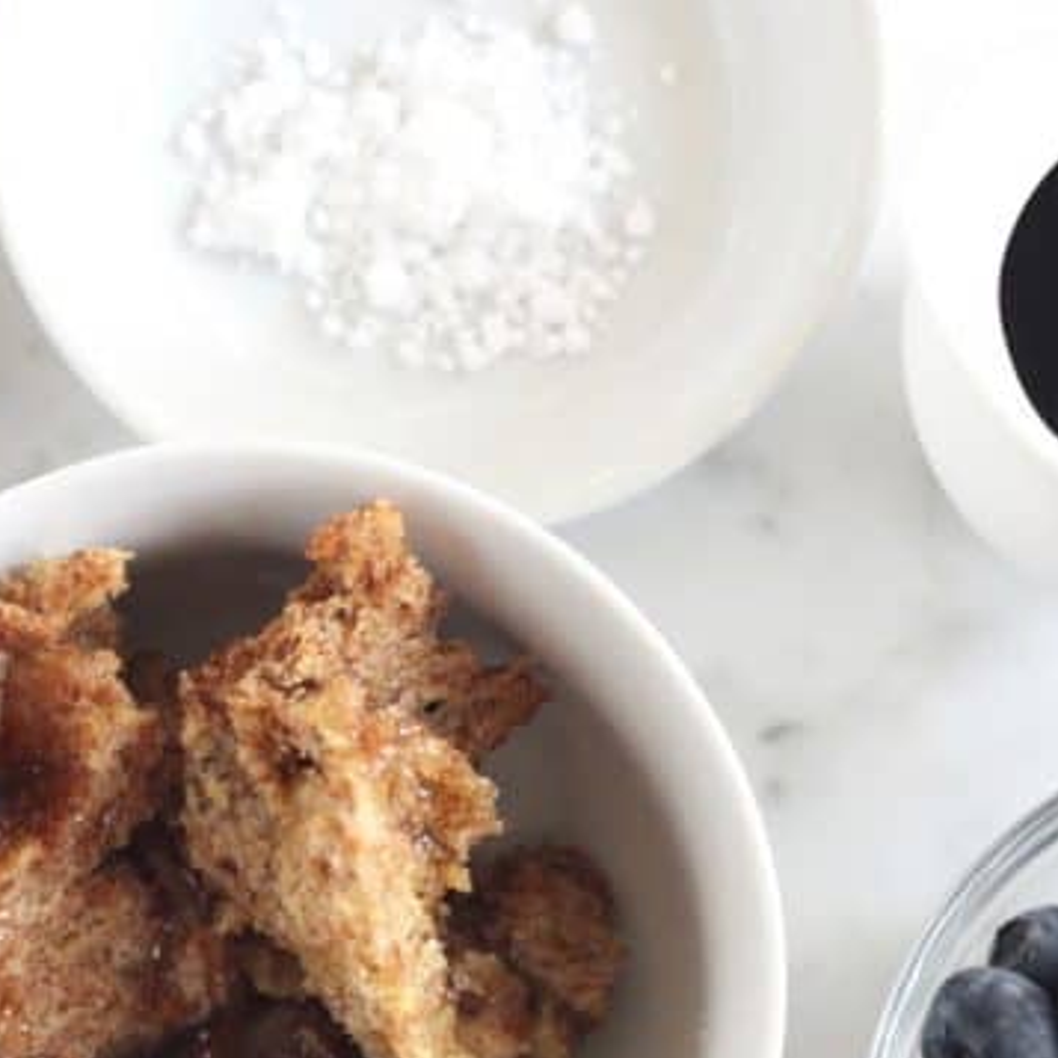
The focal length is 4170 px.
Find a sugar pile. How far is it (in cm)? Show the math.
Location: (425, 182)
Edge pixels: (176, 140), (656, 223)
Size in the image = √((656 − 176)² + (223 − 140)²) = 487 px
Physical size ≈ 5.4 cm
Depth = focal length × physical size ÷ size in the image = 4170 × 5.4 ÷ 487 = 46.2 cm
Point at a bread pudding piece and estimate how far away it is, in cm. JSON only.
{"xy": [380, 860], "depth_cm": 40.2}
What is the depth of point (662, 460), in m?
0.45
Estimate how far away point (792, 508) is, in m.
0.47
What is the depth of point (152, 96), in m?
0.47
